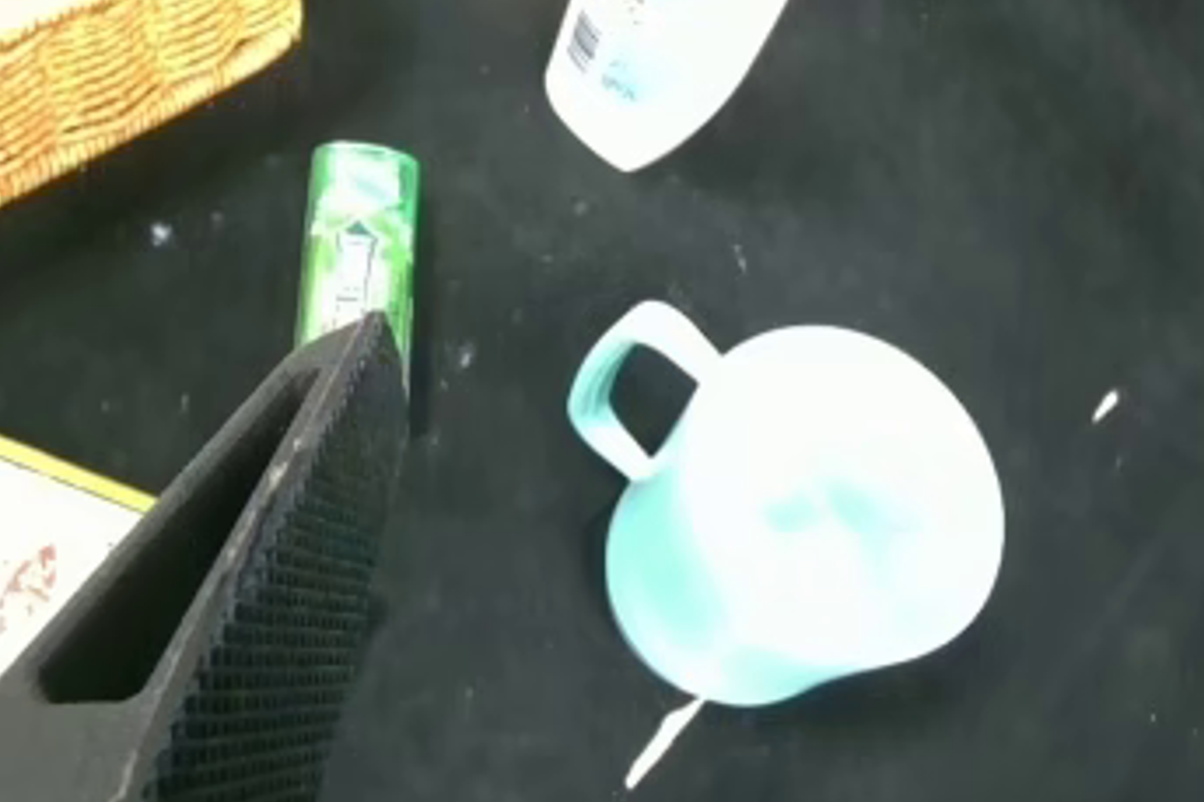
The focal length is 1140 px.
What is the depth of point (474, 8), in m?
0.385
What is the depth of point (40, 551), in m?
0.259
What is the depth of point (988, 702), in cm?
34.2
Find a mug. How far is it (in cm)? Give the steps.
Location: (806, 530)
Opposite edges: (759, 339), (834, 678)
Size in the image = sqrt((834 - 759)**2 + (678 - 339)**2) = 347 px
Real size ~ 7.6 cm
Distance = focal length * real size / size in the image = 1140 * 7.6 / 347 = 25.0 cm
